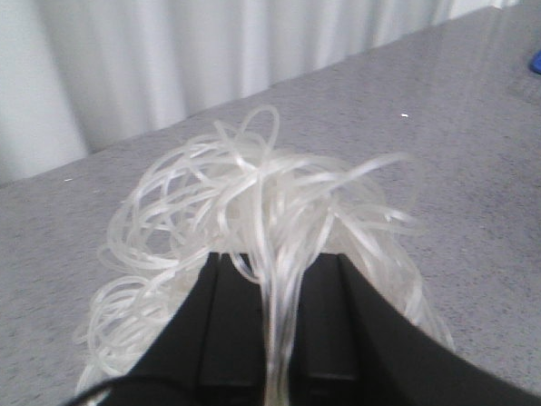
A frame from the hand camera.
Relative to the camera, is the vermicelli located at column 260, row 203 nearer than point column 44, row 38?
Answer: Yes
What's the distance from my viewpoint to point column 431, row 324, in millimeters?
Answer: 370mm
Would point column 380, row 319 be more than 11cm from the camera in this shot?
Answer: No
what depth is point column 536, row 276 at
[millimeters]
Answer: 407mm
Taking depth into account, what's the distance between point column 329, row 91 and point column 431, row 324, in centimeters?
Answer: 37.3cm
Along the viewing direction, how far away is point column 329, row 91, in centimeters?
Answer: 63.4cm
